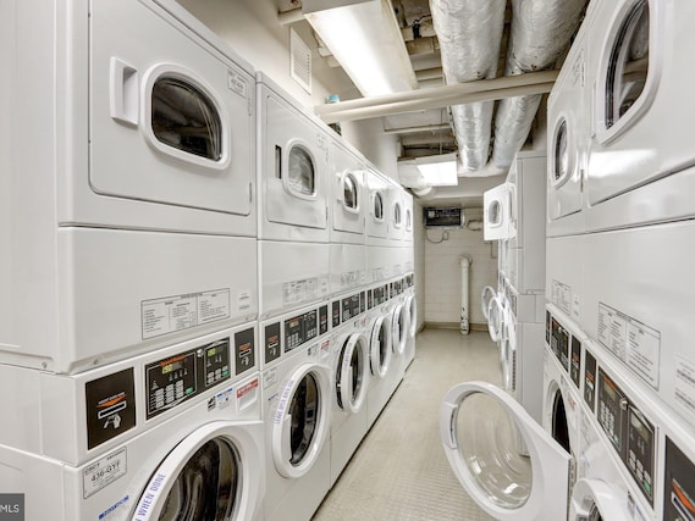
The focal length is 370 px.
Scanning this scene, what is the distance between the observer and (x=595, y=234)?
40.7 inches

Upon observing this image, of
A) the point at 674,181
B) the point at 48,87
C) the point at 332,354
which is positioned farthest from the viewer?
the point at 332,354

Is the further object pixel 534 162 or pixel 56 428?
pixel 534 162

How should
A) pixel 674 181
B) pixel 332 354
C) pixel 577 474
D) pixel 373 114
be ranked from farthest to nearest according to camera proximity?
pixel 373 114 > pixel 332 354 > pixel 577 474 > pixel 674 181

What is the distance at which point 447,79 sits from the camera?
7.74ft

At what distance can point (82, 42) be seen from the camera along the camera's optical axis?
756 millimetres

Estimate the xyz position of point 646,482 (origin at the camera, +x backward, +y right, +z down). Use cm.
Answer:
(-72, 55, 41)

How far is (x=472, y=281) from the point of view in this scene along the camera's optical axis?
6762 mm

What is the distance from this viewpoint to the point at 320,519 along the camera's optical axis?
199 cm

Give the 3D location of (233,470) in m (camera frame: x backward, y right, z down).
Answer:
(-1.26, -0.39, 0.72)

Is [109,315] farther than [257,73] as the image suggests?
No

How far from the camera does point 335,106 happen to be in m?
2.57

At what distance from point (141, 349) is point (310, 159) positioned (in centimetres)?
122

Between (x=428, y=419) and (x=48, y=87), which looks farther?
(x=428, y=419)

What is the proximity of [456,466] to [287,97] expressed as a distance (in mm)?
1740

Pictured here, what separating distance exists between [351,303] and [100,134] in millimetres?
1794

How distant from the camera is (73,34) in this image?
742mm

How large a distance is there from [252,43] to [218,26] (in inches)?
11.3

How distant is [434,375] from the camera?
4340 millimetres

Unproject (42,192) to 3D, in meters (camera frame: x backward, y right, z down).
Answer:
(-0.77, -0.66, -0.15)

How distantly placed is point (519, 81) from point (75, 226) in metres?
2.38

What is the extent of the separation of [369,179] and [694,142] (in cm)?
232

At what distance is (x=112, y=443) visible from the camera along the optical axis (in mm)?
832
